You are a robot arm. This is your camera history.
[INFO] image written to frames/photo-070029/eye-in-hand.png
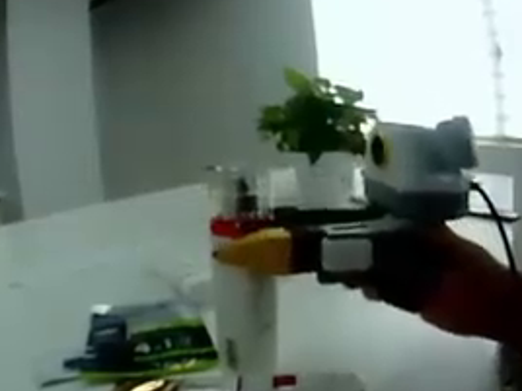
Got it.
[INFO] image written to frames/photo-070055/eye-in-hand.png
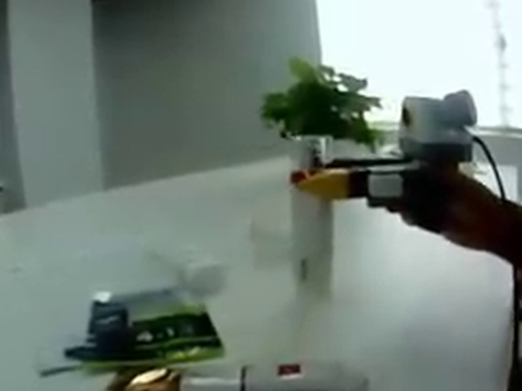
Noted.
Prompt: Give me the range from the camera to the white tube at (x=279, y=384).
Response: 0.24 m

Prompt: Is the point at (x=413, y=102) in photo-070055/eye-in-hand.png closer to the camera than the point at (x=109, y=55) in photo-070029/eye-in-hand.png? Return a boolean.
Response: True

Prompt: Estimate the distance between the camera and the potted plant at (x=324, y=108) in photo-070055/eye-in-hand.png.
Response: 1.13 m

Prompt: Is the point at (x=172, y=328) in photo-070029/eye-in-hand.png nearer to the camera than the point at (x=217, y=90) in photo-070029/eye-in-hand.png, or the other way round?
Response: The point at (x=172, y=328) in photo-070029/eye-in-hand.png

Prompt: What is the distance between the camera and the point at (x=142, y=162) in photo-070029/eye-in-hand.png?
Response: 3.72 m

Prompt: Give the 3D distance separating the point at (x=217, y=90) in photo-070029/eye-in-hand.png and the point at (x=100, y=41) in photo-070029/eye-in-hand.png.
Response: 1.63 m

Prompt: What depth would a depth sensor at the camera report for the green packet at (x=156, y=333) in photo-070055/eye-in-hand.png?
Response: 0.35 m

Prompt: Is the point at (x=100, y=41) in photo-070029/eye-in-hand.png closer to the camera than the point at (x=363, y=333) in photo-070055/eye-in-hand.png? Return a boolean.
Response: False

